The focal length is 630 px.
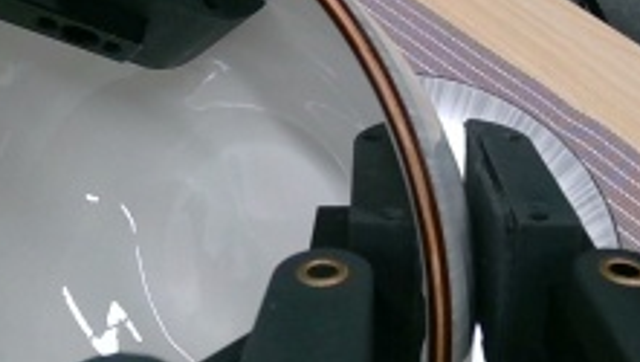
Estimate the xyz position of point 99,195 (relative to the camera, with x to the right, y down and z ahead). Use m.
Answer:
(-0.050, 0.003, 0.150)

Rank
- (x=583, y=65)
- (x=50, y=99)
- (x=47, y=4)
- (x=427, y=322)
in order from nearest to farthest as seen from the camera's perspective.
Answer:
(x=427, y=322)
(x=47, y=4)
(x=50, y=99)
(x=583, y=65)

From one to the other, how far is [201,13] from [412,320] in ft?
0.201

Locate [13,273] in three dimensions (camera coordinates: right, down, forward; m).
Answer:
(-0.067, 0.020, 0.147)

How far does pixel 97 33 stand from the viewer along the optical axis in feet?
0.333

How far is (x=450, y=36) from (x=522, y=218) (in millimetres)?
367

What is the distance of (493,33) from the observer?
42.6 cm

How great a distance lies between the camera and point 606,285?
0.211 feet

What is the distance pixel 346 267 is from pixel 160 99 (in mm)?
80

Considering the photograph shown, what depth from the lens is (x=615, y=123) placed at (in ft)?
1.278

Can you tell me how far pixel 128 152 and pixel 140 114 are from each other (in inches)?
0.41

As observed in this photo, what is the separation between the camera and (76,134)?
0.466 feet

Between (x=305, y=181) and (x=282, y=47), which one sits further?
(x=305, y=181)

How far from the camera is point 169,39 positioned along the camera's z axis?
109 millimetres

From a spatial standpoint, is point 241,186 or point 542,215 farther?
point 241,186

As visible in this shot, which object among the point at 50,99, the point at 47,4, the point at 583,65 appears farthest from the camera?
the point at 583,65

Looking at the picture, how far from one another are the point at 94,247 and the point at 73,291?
0.035 ft

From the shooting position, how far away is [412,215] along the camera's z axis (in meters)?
0.075

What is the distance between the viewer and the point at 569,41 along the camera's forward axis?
0.432 m

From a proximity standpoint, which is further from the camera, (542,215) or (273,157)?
(273,157)

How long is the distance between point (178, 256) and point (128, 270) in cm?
1.2

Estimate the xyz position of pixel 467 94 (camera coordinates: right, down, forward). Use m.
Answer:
(0.083, -0.049, 0.345)

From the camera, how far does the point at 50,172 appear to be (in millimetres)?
145
